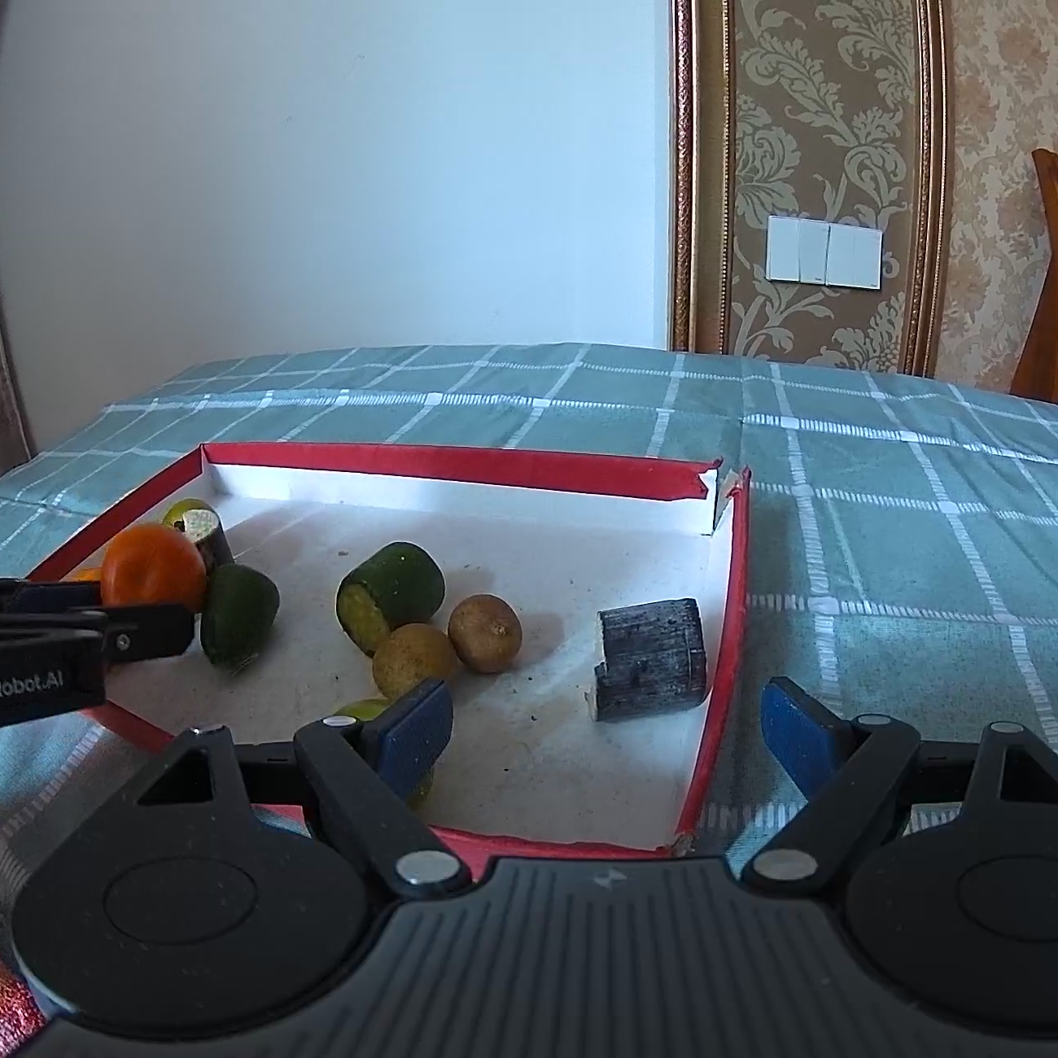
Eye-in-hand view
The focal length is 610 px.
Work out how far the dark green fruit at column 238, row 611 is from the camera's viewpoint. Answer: I'd say 192 mm.
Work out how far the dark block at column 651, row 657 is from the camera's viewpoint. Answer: I'd say 169 mm.
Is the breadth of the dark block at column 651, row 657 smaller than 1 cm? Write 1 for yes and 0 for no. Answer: 0
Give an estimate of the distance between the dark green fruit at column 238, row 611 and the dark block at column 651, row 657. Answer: They're about 149 mm apart.
